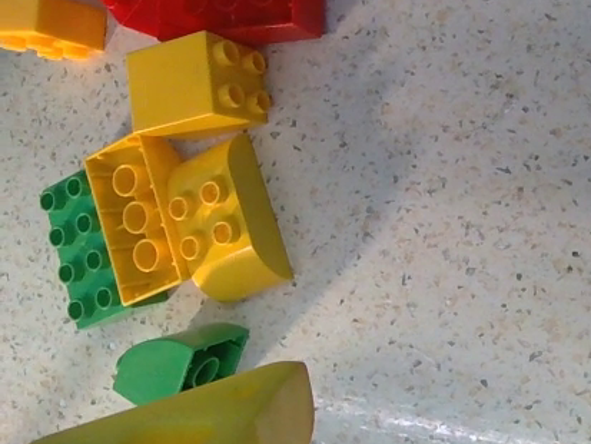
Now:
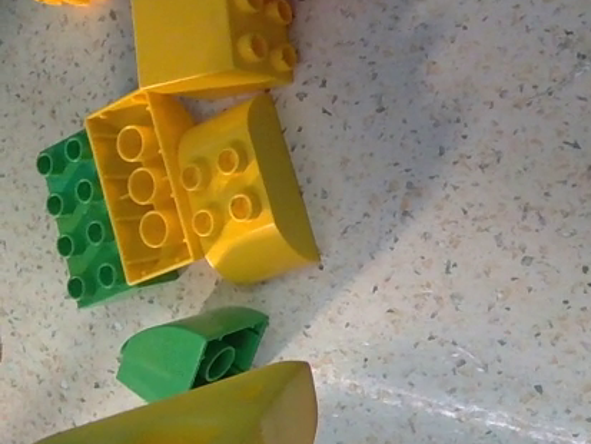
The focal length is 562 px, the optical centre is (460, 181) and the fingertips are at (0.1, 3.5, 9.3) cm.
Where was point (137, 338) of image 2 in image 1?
[131, 352]
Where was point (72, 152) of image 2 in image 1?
[72, 189]
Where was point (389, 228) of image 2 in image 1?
[353, 247]
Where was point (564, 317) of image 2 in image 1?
[503, 318]
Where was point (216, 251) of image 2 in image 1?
[201, 272]
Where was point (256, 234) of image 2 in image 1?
[236, 256]
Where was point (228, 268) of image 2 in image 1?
[212, 287]
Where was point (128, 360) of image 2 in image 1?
[122, 373]
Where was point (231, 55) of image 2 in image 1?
[211, 102]
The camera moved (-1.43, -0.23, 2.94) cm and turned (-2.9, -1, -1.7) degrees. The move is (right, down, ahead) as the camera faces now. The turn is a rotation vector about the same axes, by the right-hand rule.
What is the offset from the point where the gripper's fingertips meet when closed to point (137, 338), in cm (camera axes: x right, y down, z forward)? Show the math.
In image 1: (131, 352)
Lens distortion: small
Corrected for the turn = (131, 352) rotated by (2.9, 1, 1.7) degrees = (144, 310)
Disparity in y = 310 - 338 = -28 px
Pixels from centre = 310 - 181 = 129 px
Depth = (focal length * move down - pixels from centre * move ahead) / disparity = (562 * (-0.23) - 129 * 2.94) / (-28) = (-129.26 - 379.26) / (-28) = -508.52 / (-28) = 18.2 cm
Right of the camera = (x - centre x) * depth / focal length = (137 - 460) * 18.2 / 562 = -10.5 cm
Down from the camera = (y - centre y) * depth / focal length = (338 - 181) * 18.2 / 562 = 5.1 cm
From the fingertips = (right, down, depth) - fingertips = (-10.5, 5.1, 18.2) - (0.1, 3.5, 9.3) = (-10.6, 1.6, 8.9) cm
If I closed now, would that point be between the fingertips? no
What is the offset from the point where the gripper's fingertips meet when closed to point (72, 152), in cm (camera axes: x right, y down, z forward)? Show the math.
In image 1: (72, 189)
Lens distortion: small
Corrected for the turn = (72, 189) rotated by (2.9, 1, 1.7) degrees = (86, 149)
Disparity in x = 86 - 72 = 14 px
Pixels from centre = 86 - 460 = -374 px
Depth = (focal length * move right - pixels from centre * move ahead) / disparity = (562 * (-1.43) - (-374) * 2.94) / 14 = (-803.66 - (-1099.56)) / 14 = 295.9 / 14 = 21.1 cm
Right of the camera ≈ -14.8 cm
Down from the camera ≈ -1.1 cm
From the fingertips = (right, down, depth) - fingertips = (-14.8, -1.1, 21.1) - (0.1, 3.5, 9.3) = (-14.9, -4.6, 11.8) cm
If I closed now, would that point be between the fingertips? no
